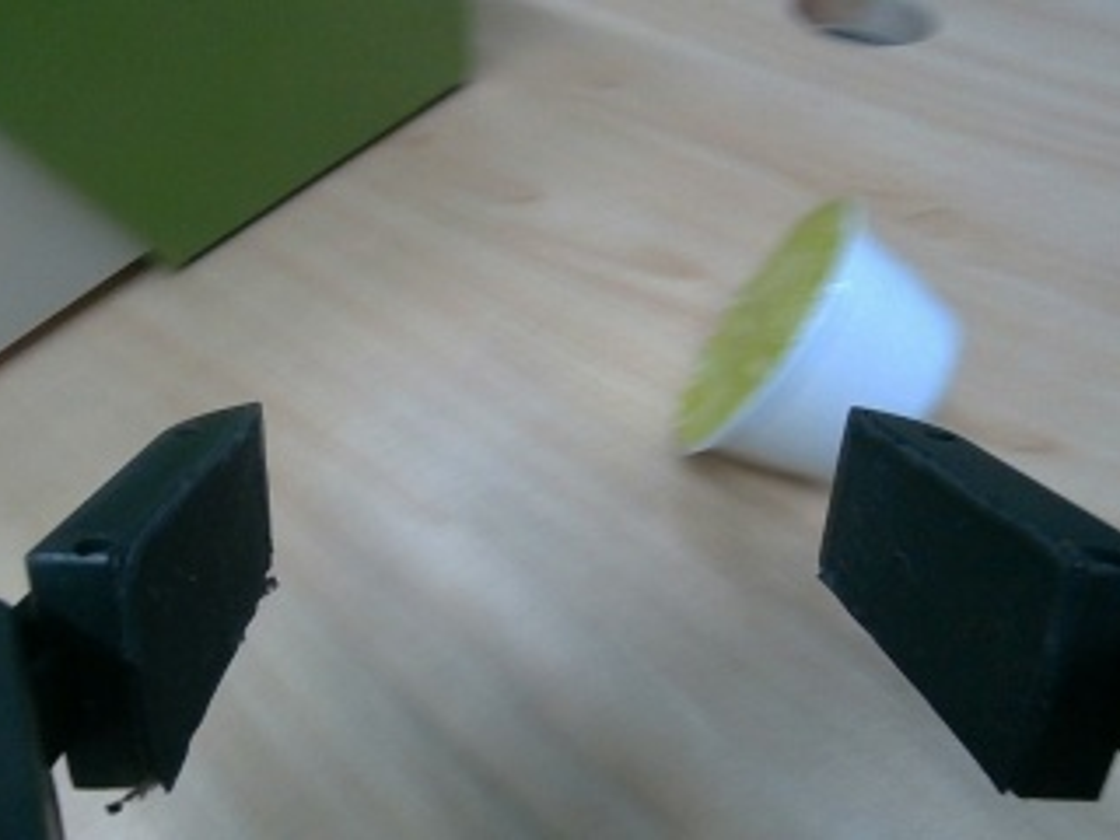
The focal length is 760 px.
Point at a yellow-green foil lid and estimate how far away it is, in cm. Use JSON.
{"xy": [764, 330], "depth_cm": 14.2}
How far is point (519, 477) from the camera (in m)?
0.156
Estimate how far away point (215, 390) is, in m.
0.170
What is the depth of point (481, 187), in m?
0.217
